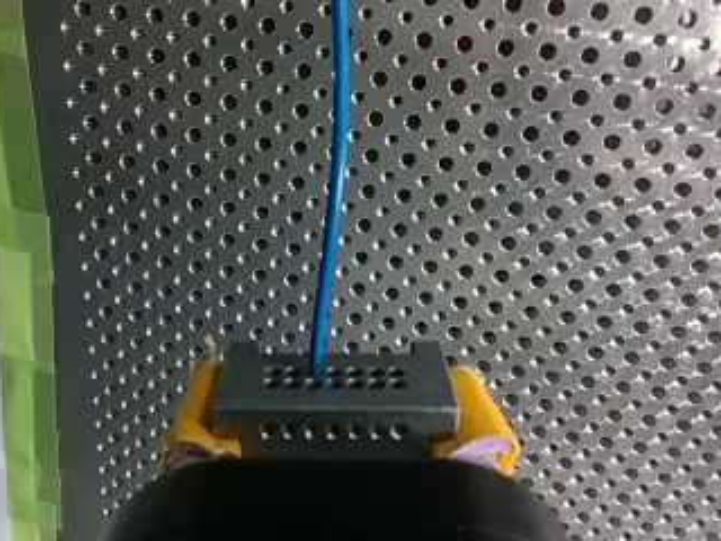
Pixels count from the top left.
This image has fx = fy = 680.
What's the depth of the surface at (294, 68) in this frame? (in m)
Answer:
0.357
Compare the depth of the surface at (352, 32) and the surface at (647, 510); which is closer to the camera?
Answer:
surface at (352, 32)
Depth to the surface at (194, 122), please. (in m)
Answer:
0.374
